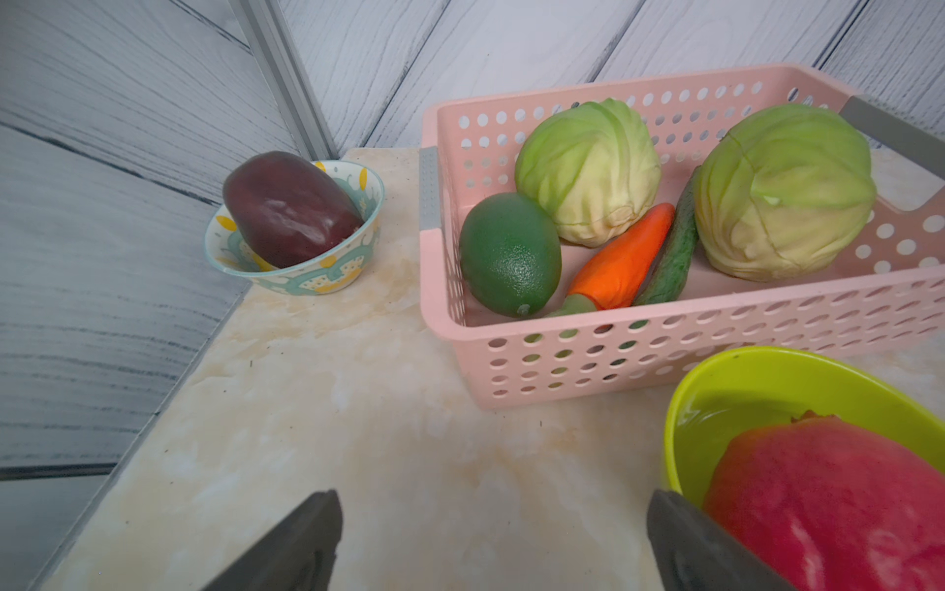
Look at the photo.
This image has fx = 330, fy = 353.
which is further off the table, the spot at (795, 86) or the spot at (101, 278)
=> The spot at (795, 86).
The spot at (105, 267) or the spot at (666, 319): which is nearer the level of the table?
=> The spot at (105, 267).
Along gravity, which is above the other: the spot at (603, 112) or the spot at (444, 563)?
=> The spot at (603, 112).
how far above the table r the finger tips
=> 2.8 inches.
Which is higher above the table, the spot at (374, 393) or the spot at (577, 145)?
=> The spot at (577, 145).
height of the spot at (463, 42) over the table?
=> 3.1 inches.
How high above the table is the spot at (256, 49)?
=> 3.7 inches.
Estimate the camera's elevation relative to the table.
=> 7.0 inches.
